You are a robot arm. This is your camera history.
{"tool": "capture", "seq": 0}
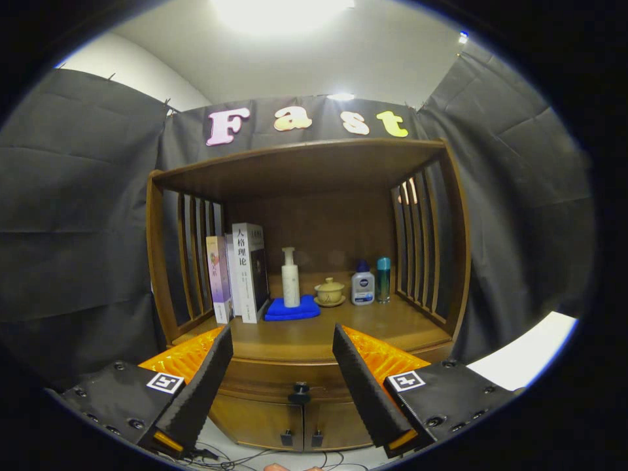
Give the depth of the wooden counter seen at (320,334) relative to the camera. 38.1 cm.
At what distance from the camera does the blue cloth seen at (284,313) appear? 46.3 cm.
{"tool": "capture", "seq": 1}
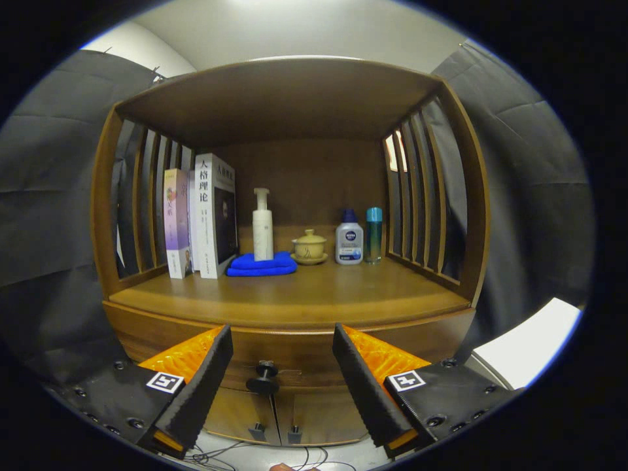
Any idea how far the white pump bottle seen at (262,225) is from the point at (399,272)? 30.2 cm.
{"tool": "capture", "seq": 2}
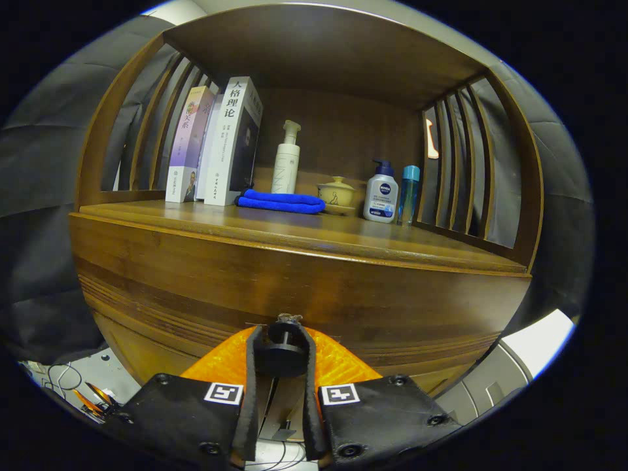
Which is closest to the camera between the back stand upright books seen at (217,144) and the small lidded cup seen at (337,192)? The back stand upright books.
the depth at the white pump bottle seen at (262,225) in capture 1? 43.9 cm.
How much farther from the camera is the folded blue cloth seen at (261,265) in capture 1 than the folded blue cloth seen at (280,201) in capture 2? 6.5 cm.
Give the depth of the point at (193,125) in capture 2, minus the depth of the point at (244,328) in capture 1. 4.4 cm.
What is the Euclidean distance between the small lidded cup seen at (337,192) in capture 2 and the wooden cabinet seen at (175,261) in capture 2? 31.3 cm.
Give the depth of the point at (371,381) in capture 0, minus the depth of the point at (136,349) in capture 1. -11.6 cm.
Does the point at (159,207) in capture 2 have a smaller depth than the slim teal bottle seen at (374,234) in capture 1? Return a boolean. True
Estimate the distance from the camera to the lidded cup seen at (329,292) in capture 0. 53.5 cm.
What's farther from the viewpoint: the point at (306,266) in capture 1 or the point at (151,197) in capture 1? The point at (306,266) in capture 1.
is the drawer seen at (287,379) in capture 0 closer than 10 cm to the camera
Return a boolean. False
